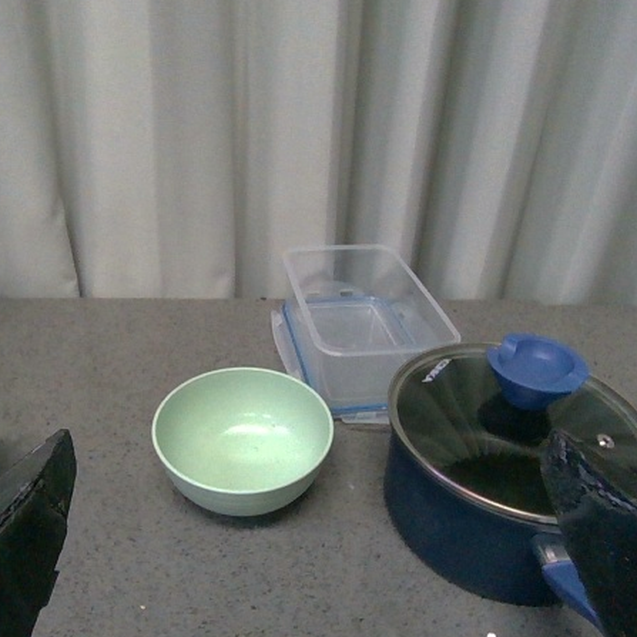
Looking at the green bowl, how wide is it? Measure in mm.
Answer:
132
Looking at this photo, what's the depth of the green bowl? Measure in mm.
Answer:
484
